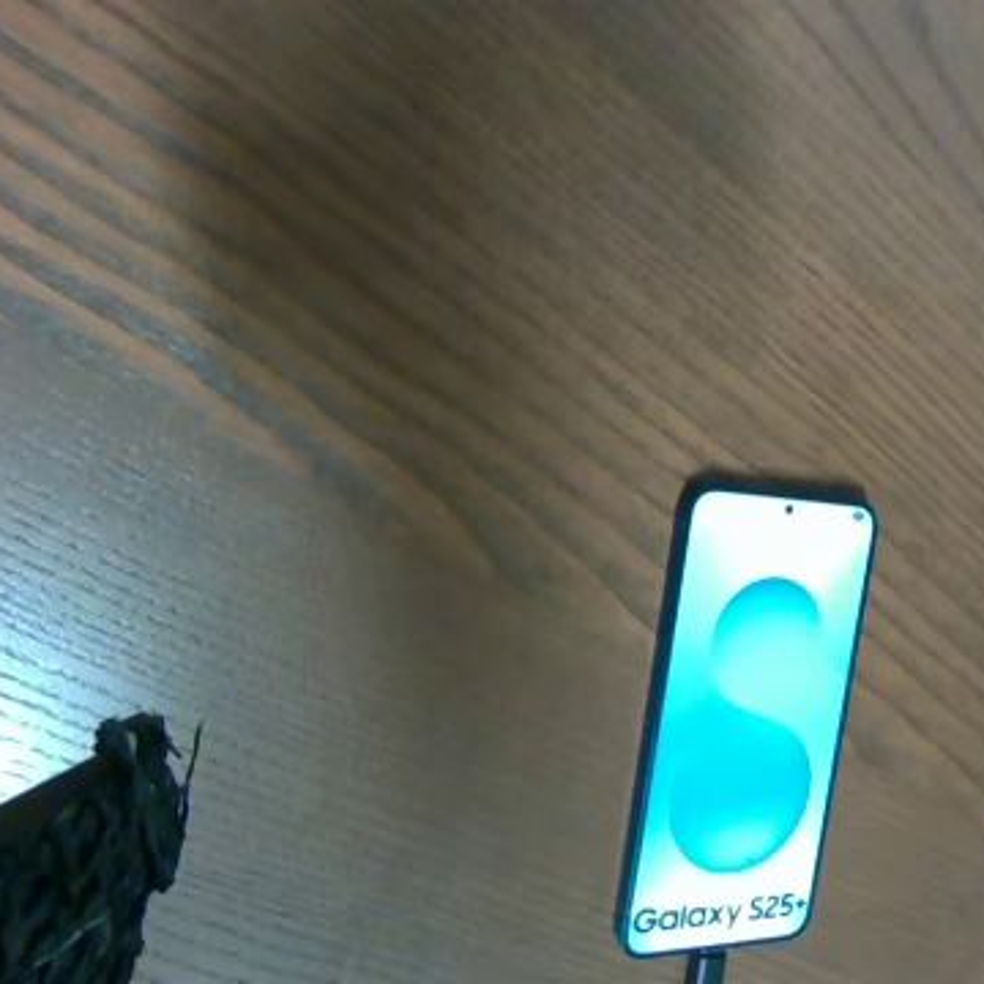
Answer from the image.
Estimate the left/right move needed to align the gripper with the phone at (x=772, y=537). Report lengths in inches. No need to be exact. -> 2 inches right
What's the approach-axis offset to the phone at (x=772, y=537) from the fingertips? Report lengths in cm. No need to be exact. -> 18 centimeters
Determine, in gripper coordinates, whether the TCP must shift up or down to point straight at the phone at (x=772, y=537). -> down
